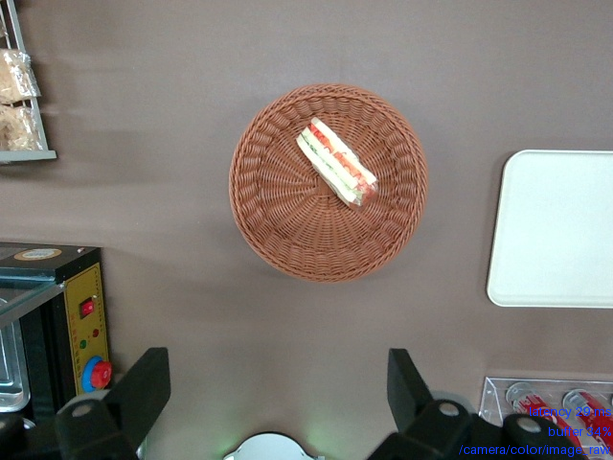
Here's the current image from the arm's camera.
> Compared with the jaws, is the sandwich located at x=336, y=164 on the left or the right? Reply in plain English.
Right, no doubt.
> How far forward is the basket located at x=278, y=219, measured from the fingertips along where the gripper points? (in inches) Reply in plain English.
I'd say 17.6 in.
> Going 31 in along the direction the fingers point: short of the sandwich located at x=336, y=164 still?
no
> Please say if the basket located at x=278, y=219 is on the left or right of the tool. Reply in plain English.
Pretty sure it's left.
